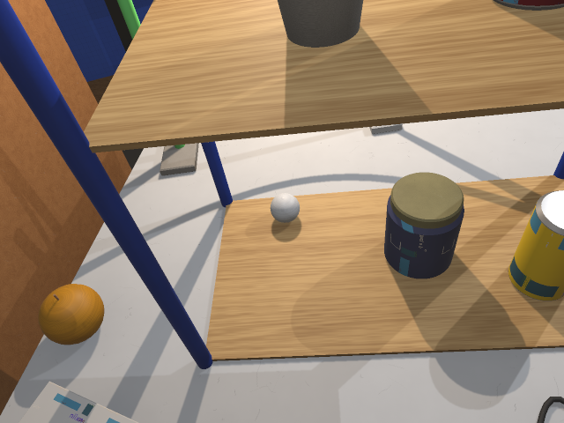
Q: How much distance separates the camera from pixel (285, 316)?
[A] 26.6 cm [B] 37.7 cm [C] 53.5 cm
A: C
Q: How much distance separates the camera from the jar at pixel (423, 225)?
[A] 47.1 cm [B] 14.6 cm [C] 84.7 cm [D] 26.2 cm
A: A
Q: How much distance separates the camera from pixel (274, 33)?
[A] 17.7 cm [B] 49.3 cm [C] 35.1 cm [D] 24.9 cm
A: C
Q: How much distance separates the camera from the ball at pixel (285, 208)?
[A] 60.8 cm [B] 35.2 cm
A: A
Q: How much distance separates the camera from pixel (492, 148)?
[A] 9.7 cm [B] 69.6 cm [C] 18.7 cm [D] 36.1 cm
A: B
